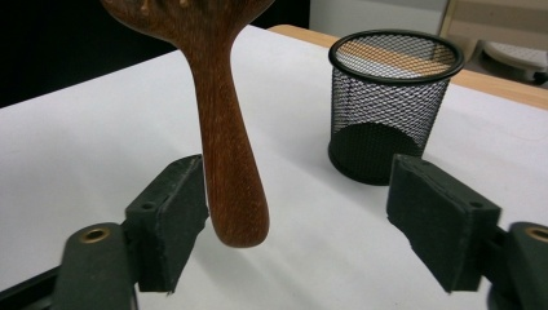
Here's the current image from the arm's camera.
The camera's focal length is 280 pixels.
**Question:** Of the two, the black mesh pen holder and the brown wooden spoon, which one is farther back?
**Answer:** black mesh pen holder

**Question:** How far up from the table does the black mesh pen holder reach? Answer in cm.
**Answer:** 9.8

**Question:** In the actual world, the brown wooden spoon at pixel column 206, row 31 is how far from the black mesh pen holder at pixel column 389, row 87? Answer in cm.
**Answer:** 11.9

